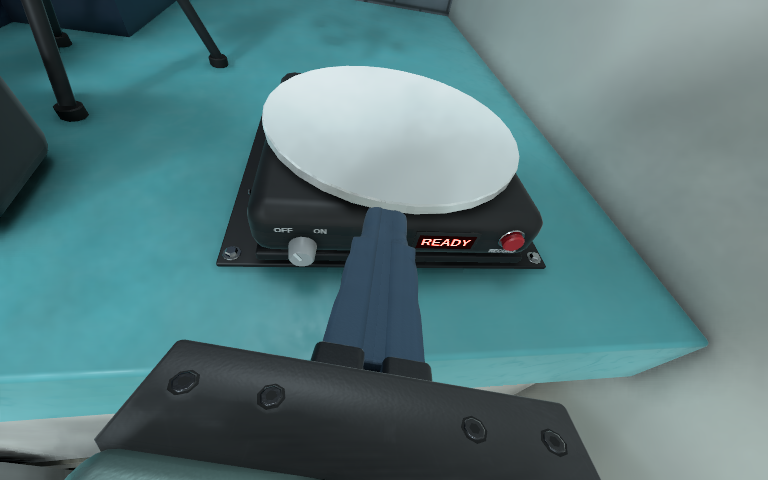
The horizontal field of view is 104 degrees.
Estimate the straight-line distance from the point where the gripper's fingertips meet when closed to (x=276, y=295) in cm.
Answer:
17.3

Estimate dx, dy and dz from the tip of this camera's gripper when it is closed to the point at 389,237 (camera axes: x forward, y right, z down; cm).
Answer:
(-3.2, 0.2, 0.9)

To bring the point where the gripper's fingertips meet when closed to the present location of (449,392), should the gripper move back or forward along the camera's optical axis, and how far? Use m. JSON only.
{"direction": "back", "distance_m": 0.107}

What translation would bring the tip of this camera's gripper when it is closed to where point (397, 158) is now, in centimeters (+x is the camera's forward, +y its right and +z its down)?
(13.7, 1.3, -7.3)

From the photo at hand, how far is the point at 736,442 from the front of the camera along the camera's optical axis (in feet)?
1.040

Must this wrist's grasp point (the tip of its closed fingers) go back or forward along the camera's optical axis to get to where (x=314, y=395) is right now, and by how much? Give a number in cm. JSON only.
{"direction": "back", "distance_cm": 11.3}

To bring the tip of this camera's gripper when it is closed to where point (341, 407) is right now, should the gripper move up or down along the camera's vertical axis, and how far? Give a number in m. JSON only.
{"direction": "down", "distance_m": 0.039}

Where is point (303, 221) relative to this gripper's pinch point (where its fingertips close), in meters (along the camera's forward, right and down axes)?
(0.099, -0.072, -0.007)

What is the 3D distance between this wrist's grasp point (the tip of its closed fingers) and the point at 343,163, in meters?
0.138

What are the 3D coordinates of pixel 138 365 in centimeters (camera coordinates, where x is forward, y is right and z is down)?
(23.5, -19.1, 9.8)

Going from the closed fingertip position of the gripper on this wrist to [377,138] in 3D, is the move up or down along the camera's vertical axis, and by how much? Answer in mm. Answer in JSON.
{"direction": "up", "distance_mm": 99}

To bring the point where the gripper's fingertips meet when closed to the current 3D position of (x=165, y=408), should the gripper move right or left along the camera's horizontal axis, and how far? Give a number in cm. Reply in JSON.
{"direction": "left", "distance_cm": 3.5}

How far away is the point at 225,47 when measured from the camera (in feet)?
2.091

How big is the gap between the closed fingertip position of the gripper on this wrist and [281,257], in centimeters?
17.3

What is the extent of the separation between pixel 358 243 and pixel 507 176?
0.806 feet

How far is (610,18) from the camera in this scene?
1.550ft

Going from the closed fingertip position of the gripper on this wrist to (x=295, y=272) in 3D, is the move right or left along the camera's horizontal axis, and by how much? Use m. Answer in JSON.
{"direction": "left", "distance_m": 0.092}

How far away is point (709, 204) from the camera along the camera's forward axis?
13.56 inches

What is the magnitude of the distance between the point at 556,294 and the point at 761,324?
7.29 inches

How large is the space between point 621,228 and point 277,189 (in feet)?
1.578
